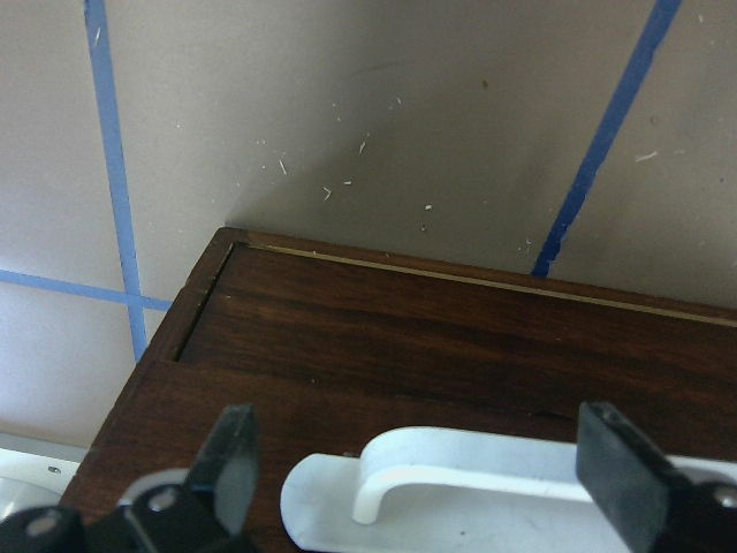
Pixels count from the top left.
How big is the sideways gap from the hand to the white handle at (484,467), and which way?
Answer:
right: 2.1 centimetres
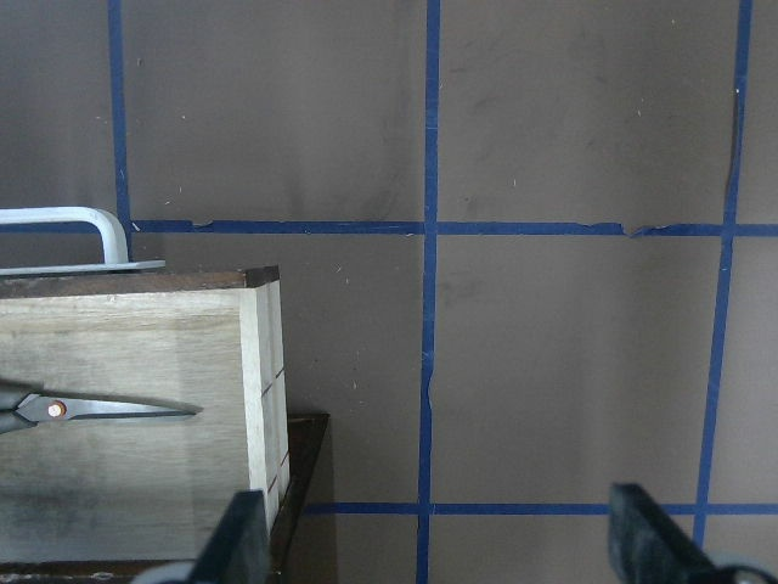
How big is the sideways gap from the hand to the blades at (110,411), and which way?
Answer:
left: 18.5 centimetres
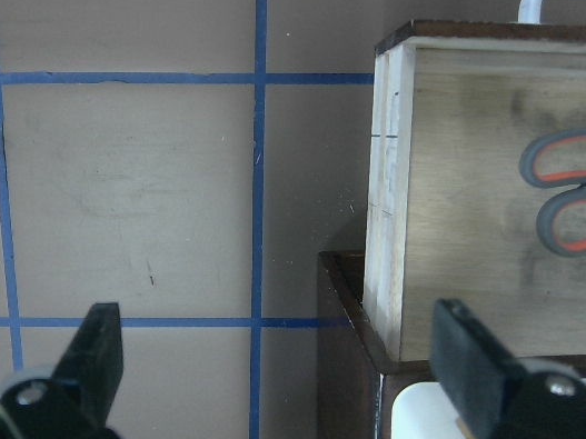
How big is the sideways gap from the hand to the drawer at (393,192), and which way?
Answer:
right: 8.1 centimetres
